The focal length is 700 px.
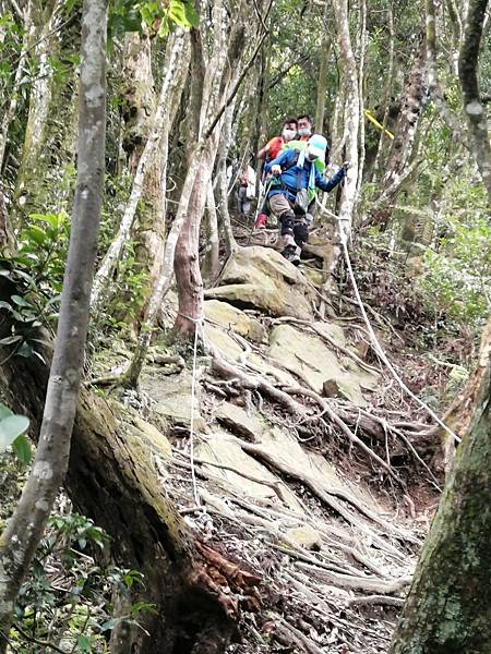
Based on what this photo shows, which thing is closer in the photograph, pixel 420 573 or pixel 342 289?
pixel 420 573

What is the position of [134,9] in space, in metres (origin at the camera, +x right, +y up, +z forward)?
(-0.36, 1.04, 2.28)

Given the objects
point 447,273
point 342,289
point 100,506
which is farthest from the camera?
point 342,289

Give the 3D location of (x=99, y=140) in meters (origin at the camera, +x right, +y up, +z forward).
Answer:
(-0.32, 0.41, 1.53)

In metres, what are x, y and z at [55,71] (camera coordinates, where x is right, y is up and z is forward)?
(-0.98, 1.31, 3.58)

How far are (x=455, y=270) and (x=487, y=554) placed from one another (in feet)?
20.9

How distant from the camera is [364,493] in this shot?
233 inches

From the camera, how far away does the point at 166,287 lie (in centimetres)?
468

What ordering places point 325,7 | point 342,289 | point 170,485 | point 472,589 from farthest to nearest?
point 325,7, point 342,289, point 170,485, point 472,589

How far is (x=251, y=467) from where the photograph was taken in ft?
15.9

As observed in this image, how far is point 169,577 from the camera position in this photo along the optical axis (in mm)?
2461

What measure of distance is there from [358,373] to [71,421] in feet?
21.6

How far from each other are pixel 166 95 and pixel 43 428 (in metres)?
3.31

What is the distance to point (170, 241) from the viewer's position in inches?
179

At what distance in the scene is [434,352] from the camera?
8977mm

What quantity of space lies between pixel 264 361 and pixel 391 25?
8.02 meters

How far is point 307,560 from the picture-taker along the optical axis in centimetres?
378

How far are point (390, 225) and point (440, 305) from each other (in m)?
2.11

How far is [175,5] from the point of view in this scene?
2.36 meters

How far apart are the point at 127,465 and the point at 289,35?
12495 mm

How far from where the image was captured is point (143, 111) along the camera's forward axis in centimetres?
559

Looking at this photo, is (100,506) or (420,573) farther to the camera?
(100,506)

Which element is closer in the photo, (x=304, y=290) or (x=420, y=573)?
(x=420, y=573)
